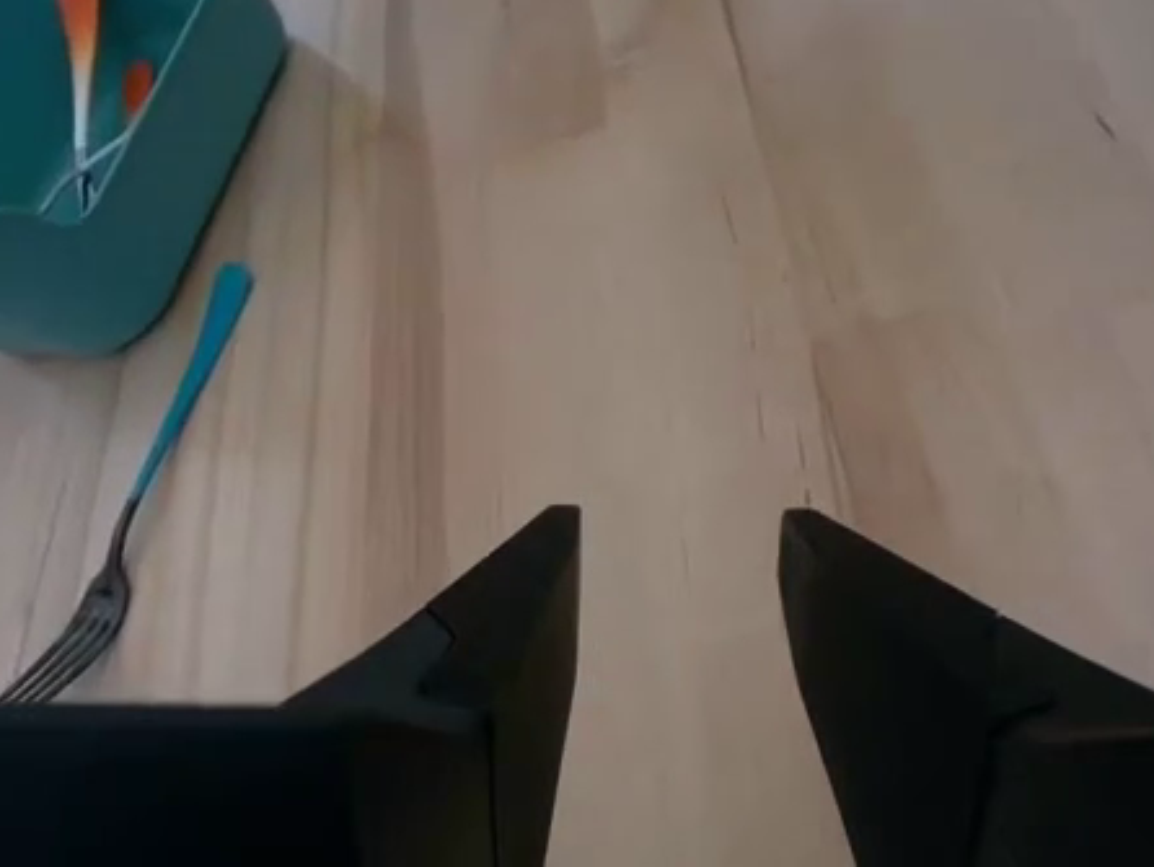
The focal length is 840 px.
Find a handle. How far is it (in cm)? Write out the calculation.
Pixel: (231, 288)
Opposite edges: (157, 474), (241, 265)
Span in the image = sqrt((241 - 157)**2 + (474 - 265)**2) = 225 px
Actual span ~ 8.4 cm
Distance = focal length * actual span / span in the image = 840 * 8.4 / 225 = 31.4 cm
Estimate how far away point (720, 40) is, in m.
0.282
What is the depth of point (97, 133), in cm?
36.3
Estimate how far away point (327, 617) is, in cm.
24.2
